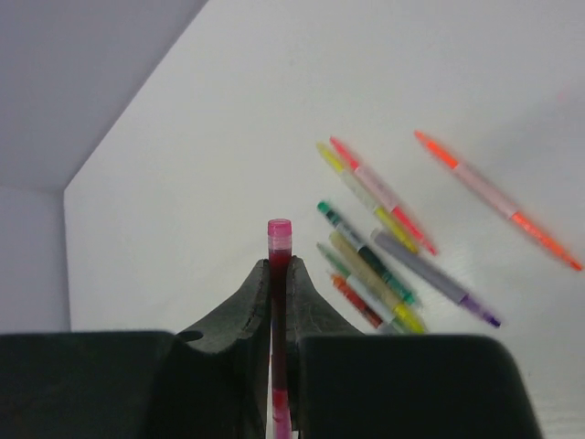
1. Distance from camera to the orange-tipped pen at (498,202): does it exceed 40 cm?
[A] Yes
[B] No
[B] No
2. Judging by depth only, is the pink pen at (279,240) nearer to the viewer than pixel (450,251)?
[A] Yes
[B] No
[A] Yes
3. Is pixel (40,236) nearer than 50 cm to the camera or not?
[A] Yes
[B] No
[B] No
